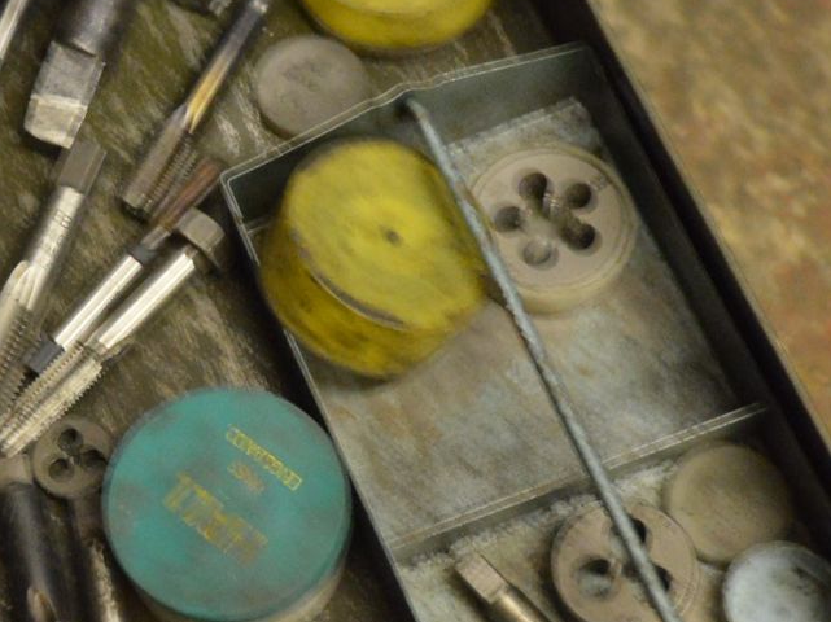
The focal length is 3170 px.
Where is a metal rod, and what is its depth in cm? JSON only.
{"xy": [602, 486], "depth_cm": 72.6}
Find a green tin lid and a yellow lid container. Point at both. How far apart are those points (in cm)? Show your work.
Green tin lid: pixel (228, 513), depth: about 74.4 cm
Yellow lid container: pixel (371, 257), depth: about 75.6 cm
Offset across the image: about 6.9 cm
Depth offset = 75.6 - 74.4 = 1.2 cm
Total distance = sqrt(offset across the image^2 + depth offset^2) = sqrt(6.9^2 + 1.2^2) = 7.0 cm
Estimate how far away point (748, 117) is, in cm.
99.1
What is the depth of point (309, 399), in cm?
76.2
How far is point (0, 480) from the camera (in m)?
0.757
